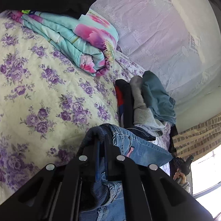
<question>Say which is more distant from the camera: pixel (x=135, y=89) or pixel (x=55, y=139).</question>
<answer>pixel (x=135, y=89)</answer>
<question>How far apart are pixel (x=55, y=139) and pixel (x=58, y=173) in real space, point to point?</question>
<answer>0.105 m</answer>
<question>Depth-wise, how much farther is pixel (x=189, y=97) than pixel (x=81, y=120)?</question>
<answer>0.675 m</answer>
